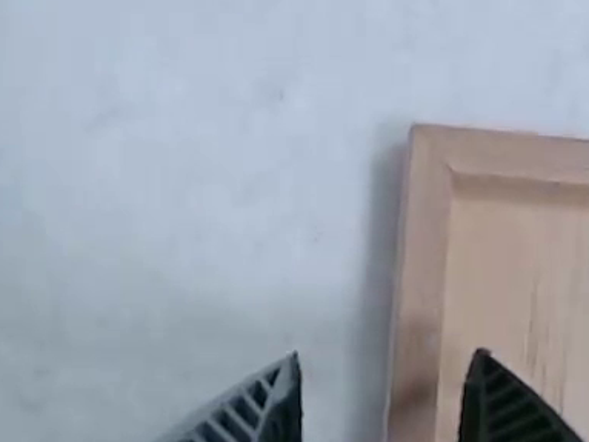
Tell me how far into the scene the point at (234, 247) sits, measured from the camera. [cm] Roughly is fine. Depth: 15 centimeters.
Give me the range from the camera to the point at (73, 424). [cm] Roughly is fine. 14 centimeters.
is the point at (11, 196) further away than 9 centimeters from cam yes
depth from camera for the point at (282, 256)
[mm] About 146 millimeters.
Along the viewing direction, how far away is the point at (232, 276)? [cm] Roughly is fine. It's about 15 centimeters away.
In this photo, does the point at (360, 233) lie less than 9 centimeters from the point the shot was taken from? no
